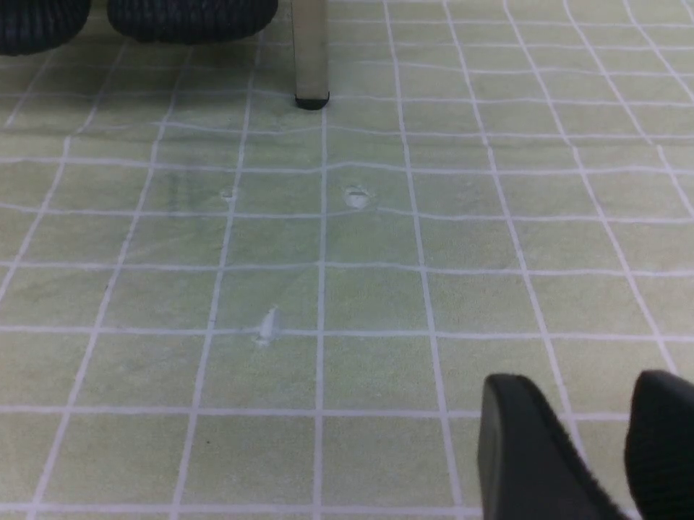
The z-distance from the camera to point (575, 214) is 34.3 cm.
Point (385, 410) sits 25.5 cm from the camera.
The wrinkled cloth seen at (277, 253) lies at roughly 31.6 cm from the camera.
Point (181, 23) lies at roughly 32.1 cm from the camera.
Point (575, 214) and point (588, 409) are 11.9 cm apart.
Point (560, 84) is at a depth of 43.9 cm.
Between point (588, 409) and point (337, 132), the one that lies farther from the camera is point (337, 132).
